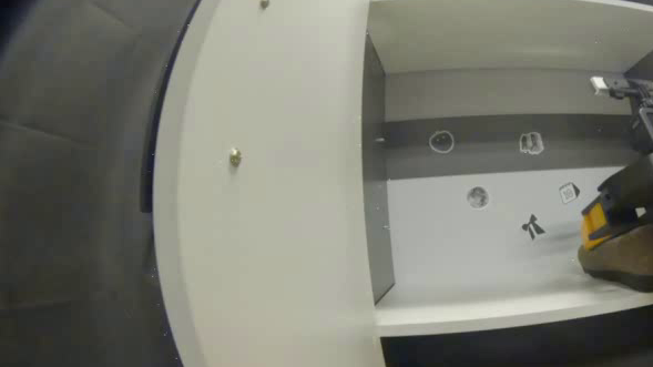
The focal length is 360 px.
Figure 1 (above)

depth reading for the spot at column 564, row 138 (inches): 20.8
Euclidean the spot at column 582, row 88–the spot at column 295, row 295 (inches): 26.1
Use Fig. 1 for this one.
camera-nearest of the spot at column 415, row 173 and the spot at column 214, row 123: spot at column 214, row 123
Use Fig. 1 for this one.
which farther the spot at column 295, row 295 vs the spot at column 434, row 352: spot at column 434, row 352
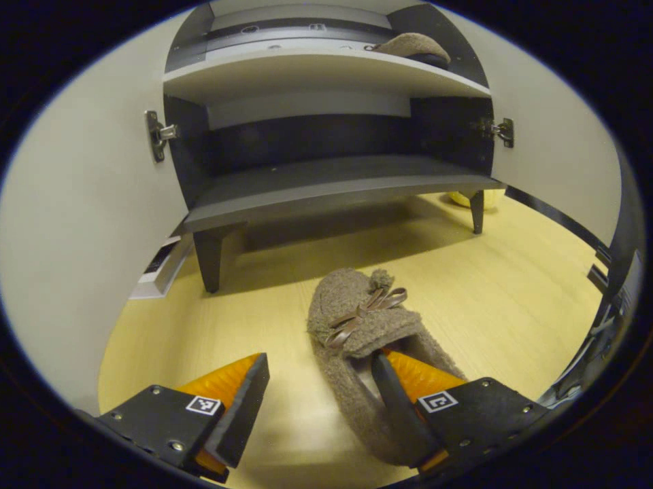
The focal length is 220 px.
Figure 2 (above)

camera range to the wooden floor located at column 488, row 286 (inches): 9.0
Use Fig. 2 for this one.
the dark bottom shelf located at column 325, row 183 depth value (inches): 9.2
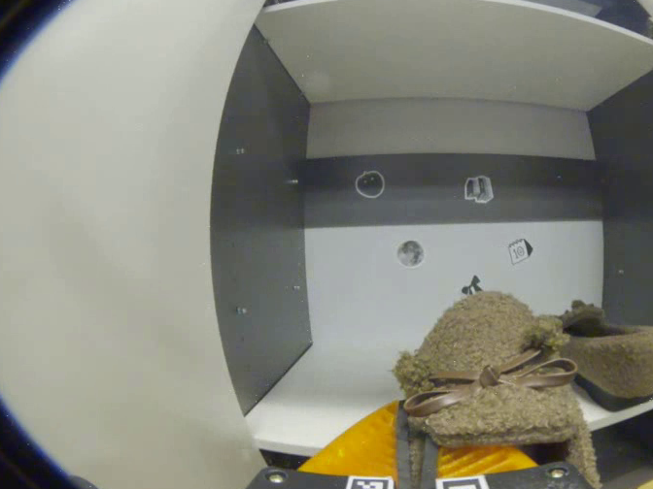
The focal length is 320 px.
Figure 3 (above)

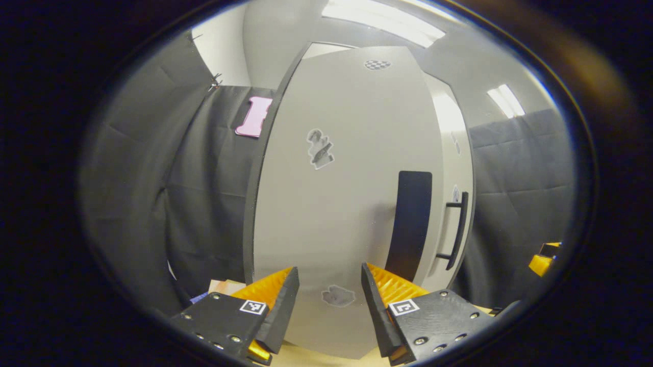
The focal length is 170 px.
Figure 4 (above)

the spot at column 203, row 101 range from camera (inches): 27.3
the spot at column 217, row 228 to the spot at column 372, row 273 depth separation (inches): 22.4
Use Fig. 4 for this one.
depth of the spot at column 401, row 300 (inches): 2.8
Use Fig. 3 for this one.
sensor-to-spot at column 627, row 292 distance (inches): 11.1
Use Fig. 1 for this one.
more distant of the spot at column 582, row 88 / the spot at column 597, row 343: spot at column 582, row 88
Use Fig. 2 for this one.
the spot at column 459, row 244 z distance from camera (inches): 12.3
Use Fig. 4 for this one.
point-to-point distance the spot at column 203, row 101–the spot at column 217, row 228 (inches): 36.0
